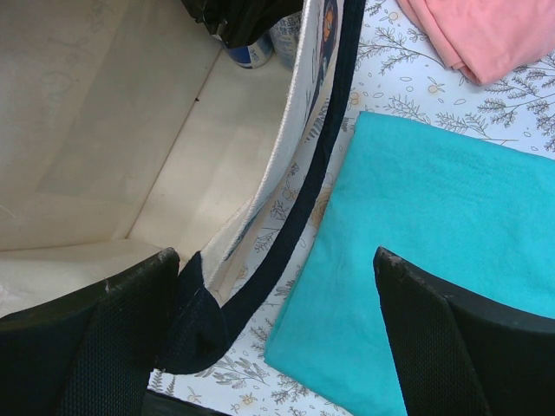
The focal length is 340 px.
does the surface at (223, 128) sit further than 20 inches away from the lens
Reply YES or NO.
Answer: NO.
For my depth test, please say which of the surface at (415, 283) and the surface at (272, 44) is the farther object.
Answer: The surface at (272, 44).
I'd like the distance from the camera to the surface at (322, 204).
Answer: 14.0 inches.
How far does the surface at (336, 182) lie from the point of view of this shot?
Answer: 12.9 inches.
